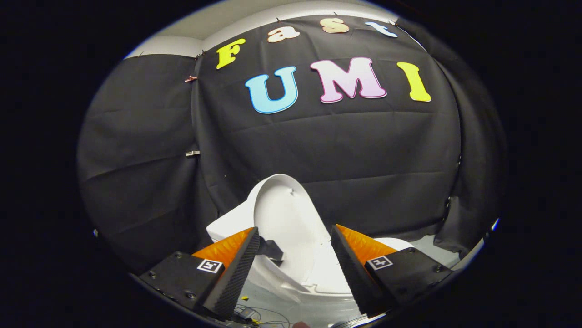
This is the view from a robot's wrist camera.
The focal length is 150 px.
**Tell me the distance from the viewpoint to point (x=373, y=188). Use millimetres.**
approx. 734 mm

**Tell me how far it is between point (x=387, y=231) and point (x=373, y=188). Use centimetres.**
approx. 44.2 cm

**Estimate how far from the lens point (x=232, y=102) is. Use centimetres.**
approx. 78.9 cm

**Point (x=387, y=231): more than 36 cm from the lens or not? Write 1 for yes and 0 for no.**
1

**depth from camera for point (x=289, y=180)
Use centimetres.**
approx. 48.7 cm

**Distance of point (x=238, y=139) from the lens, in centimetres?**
approx. 86.1 cm

